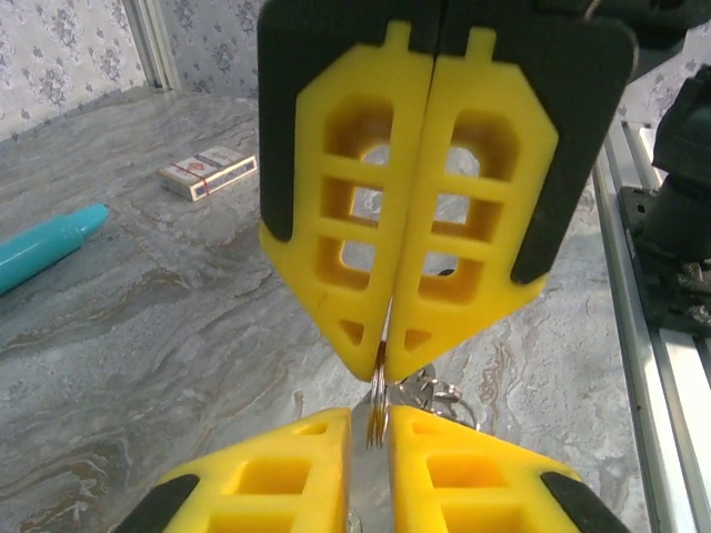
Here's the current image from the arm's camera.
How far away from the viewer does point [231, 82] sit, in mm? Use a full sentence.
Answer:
In camera coordinates, point [231, 82] has a depth of 771 mm.
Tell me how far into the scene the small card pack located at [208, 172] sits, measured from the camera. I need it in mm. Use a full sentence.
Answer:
From where the picture was taken, the small card pack located at [208, 172] is about 455 mm away.
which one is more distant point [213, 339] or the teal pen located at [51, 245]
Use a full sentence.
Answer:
Between point [213, 339] and the teal pen located at [51, 245], the one lying at greater depth is the teal pen located at [51, 245].
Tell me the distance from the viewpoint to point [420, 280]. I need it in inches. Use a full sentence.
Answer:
The camera sees point [420, 280] at a depth of 3.3 in.
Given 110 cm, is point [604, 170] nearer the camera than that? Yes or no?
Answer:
Yes
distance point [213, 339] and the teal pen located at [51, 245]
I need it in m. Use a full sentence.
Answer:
The distance from point [213, 339] to the teal pen located at [51, 245] is 0.174 m.
